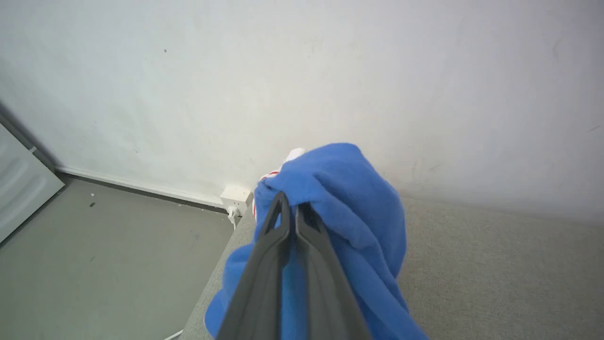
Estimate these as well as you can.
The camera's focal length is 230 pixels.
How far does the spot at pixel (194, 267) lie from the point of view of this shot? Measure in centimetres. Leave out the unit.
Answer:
72.9
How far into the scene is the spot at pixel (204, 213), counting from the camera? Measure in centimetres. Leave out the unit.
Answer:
87.7
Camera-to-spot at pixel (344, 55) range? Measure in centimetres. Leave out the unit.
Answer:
37.2
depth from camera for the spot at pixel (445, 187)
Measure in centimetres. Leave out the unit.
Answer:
49.5
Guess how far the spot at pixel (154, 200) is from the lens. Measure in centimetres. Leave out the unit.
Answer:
94.8
